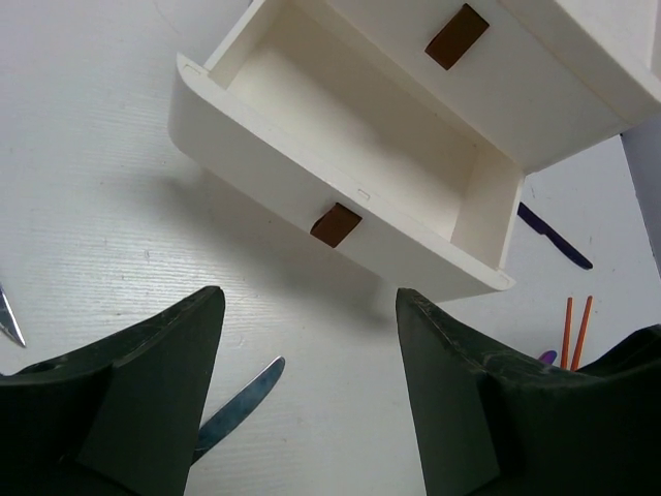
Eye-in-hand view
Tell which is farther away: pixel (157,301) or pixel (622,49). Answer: pixel (157,301)
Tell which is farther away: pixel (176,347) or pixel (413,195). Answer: pixel (413,195)
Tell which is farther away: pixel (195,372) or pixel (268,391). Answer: pixel (268,391)
